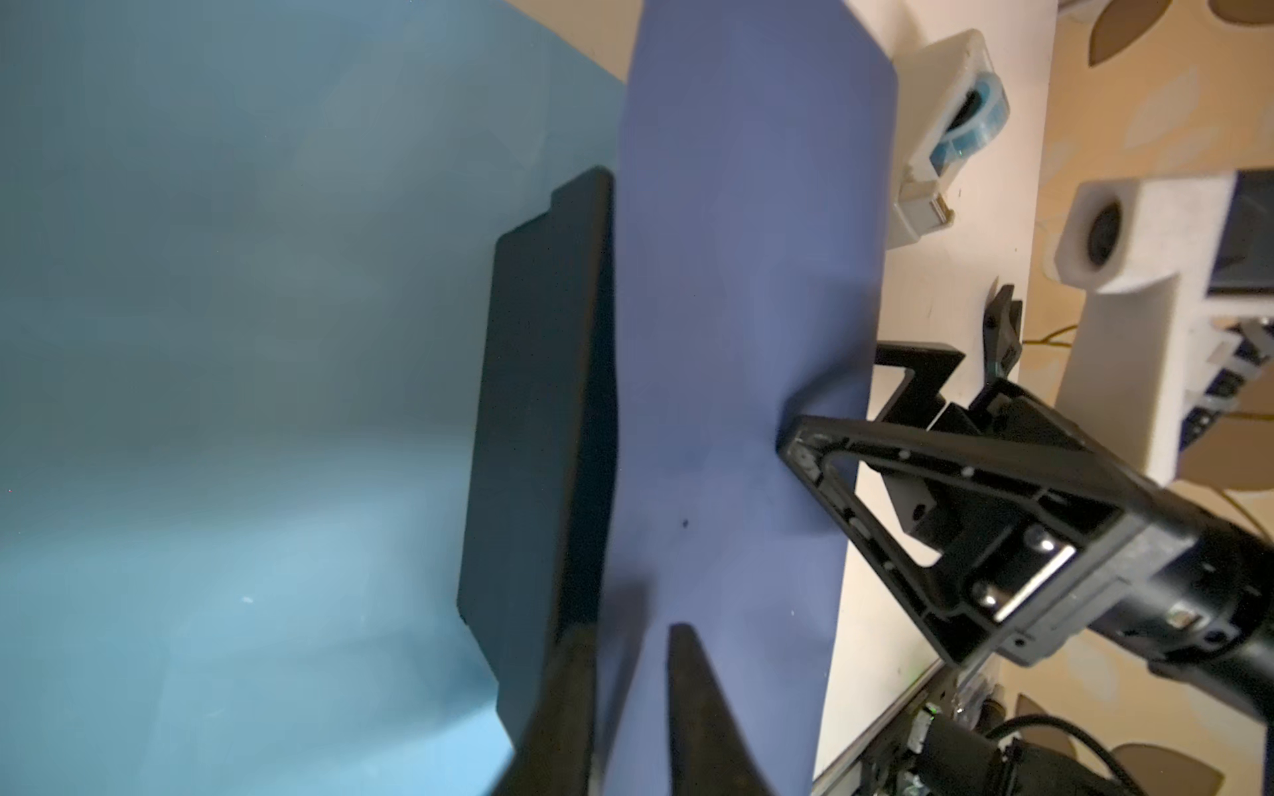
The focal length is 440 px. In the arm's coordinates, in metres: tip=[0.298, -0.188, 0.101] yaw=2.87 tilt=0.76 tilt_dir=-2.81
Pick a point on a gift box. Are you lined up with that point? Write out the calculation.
Gift box: pixel (538, 413)
Spot straight below the gripper: (613, 637)
Offset right in the image ≈ -0.001 m
Offset up in the image ≈ 0.045 m
Image right, in the arm's axes = (cos(yaw), sin(yaw)) = (cos(2.87), sin(2.87)) = (-0.963, 0.268)
Image up, in the arm's axes = (-sin(yaw), cos(yaw)) = (-0.268, -0.963)
Move = offset right × image right + offset up × image up = -0.001 × (-0.963, 0.268) + 0.045 × (-0.268, -0.963) = (-0.011, -0.044) m
New position = tip + move = (0.298, -0.188) + (-0.011, -0.044) = (0.287, -0.232) m
Length of the move = √((-0.011)² + (-0.044)²) = 0.045 m
Lined up (within 0.02 m)? 0.045 ≥ 0.02, so no
